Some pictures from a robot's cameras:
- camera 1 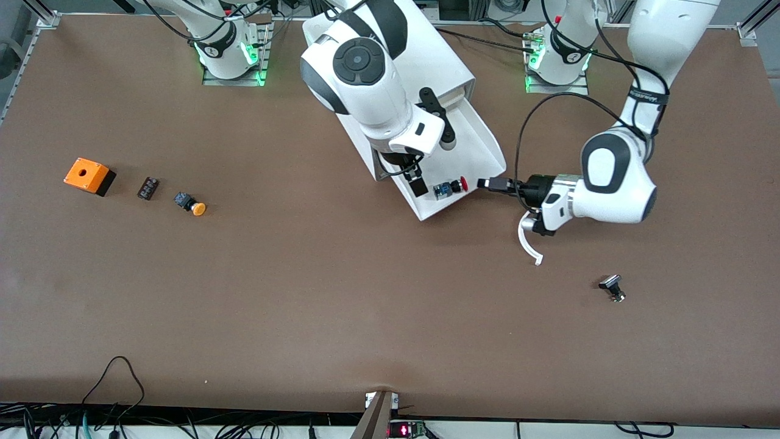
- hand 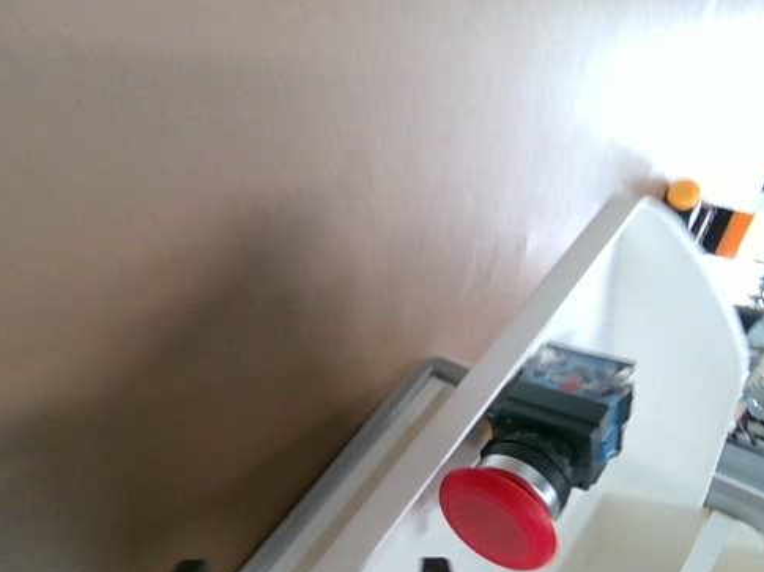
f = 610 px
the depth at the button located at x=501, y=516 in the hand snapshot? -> around 0.197 m
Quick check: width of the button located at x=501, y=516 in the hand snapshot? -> around 0.042 m
